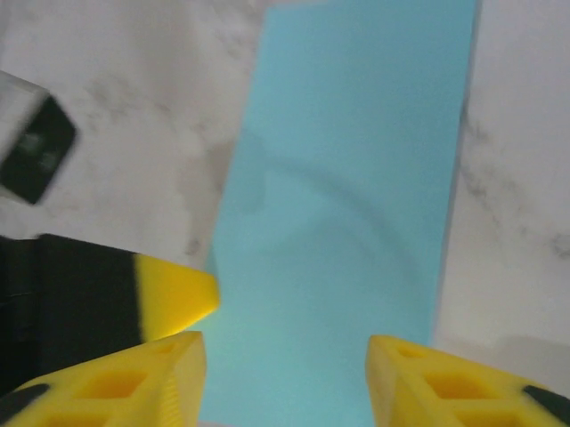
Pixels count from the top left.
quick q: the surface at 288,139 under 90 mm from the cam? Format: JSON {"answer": false}
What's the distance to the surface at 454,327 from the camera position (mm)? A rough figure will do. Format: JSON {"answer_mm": 120}
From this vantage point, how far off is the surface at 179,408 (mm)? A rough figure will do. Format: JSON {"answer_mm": 74}
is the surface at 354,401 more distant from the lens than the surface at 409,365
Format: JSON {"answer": true}
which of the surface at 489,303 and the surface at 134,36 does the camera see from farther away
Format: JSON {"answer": "surface at 134,36"}
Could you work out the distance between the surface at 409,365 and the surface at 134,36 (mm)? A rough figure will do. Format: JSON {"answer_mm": 293}
